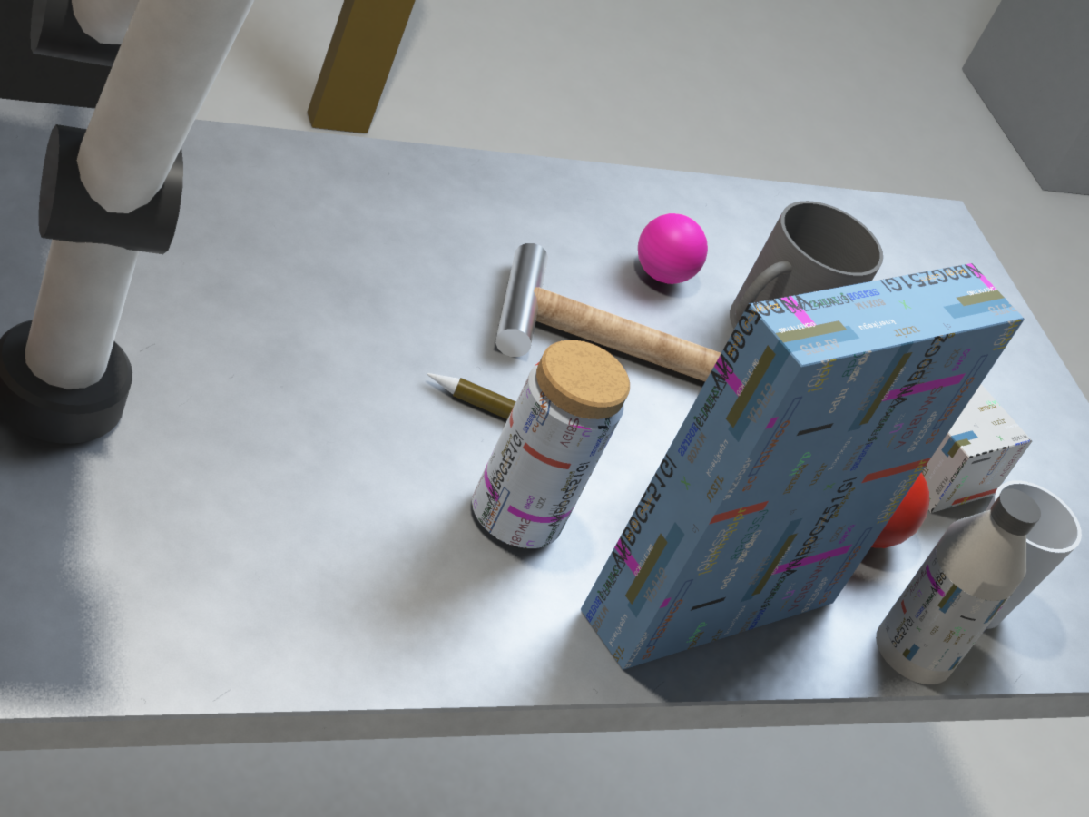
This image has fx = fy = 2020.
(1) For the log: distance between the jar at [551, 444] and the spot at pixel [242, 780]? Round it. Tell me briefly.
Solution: Straight line: 1.0m.
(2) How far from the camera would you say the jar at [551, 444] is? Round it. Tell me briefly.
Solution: Close to 1.3m.
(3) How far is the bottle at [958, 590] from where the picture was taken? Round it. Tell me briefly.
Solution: I'd say 1.3m.
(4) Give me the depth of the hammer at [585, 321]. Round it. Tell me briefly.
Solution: That's 1.5m.
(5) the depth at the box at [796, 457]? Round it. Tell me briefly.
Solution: Around 1.2m.
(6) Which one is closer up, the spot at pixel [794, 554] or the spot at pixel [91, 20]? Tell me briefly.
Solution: The spot at pixel [91, 20] is closer.
